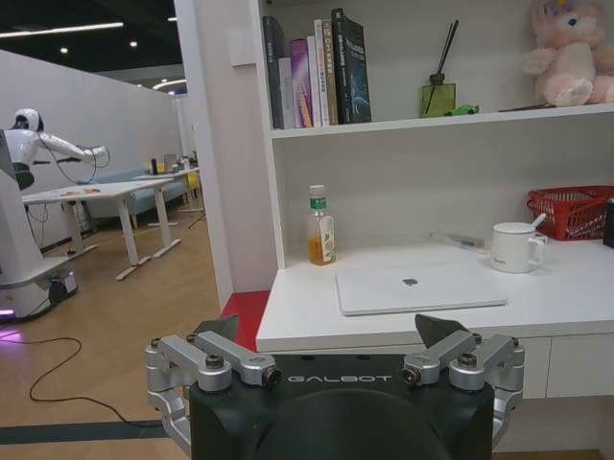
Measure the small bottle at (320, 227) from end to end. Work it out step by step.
Physical size ≈ 20.1 cm
Edge pixels: (317, 185), (323, 265)
Size in pixels = √((323 − 317)² + (265 − 185)²) = 80 px
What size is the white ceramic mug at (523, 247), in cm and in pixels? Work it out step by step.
Physical size ≈ 10.8 cm
Edge pixels: (492, 247), (544, 247)
Size in pixels = 544 − 492 = 52 px
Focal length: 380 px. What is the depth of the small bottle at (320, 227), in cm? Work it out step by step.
Depth = focal length × physical size / size in pixels = 380 × 20.1 / 80 = 95.5 cm
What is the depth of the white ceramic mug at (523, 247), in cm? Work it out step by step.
Depth = focal length × physical size / size in pixels = 380 × 10.8 / 52 = 78.9 cm
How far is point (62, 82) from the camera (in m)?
4.648
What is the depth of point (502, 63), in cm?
101.4
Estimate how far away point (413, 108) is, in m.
1.052
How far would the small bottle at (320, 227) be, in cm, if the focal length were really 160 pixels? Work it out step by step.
Depth = focal length × physical size / size in pixels = 160 × 20.1 / 80 = 40.2 cm
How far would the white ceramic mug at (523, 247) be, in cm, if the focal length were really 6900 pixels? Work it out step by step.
Depth = focal length × physical size / size in pixels = 6900 × 10.8 / 52 = 1433.1 cm
